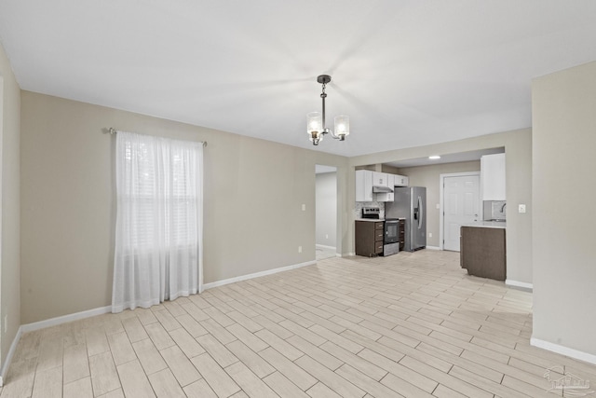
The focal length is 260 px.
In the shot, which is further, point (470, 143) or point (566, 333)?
point (470, 143)

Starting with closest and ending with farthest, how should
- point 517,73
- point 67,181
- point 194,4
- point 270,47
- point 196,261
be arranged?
point 194,4
point 270,47
point 517,73
point 67,181
point 196,261

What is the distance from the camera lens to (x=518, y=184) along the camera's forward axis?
4023 mm

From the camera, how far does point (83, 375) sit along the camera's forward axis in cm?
201

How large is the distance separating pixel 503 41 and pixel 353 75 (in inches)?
42.7

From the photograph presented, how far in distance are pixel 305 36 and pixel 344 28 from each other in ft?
0.87

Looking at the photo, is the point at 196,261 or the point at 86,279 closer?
the point at 86,279

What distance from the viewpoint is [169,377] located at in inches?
77.2

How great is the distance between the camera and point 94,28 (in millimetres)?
1752

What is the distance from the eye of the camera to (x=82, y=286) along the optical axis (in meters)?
2.96

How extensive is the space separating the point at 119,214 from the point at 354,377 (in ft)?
9.91

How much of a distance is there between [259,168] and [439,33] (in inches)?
132

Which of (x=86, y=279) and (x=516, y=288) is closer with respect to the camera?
(x=86, y=279)

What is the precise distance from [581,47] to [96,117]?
4.59 meters

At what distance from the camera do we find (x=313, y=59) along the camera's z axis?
2.12 metres

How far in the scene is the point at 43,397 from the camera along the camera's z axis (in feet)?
5.83

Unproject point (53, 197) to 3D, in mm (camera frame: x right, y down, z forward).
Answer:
(-2604, -20, 2805)

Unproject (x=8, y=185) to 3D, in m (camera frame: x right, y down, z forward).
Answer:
(-2.42, -0.11, 2.20)

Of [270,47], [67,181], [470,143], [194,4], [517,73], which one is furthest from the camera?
[470,143]

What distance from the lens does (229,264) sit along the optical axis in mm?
4234

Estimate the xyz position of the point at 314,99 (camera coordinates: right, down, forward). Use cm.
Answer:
(18, -110, 290)

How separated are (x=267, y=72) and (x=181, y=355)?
2.56m

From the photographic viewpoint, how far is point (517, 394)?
1760mm
